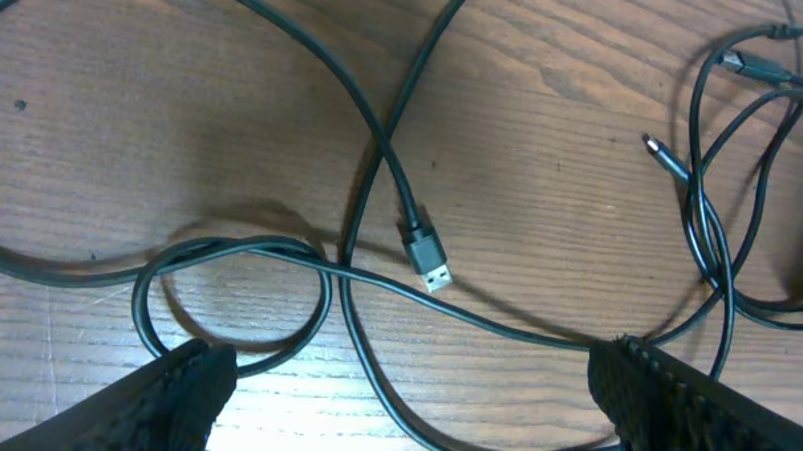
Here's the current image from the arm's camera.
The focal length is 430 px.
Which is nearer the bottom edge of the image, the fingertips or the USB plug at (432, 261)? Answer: the fingertips
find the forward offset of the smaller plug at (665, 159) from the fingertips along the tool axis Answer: 15.6 cm
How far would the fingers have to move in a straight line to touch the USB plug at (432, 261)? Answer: 9.7 cm
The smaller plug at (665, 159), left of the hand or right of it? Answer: right
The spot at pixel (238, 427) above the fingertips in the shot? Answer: no
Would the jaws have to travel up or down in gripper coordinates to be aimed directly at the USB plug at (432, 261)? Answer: down
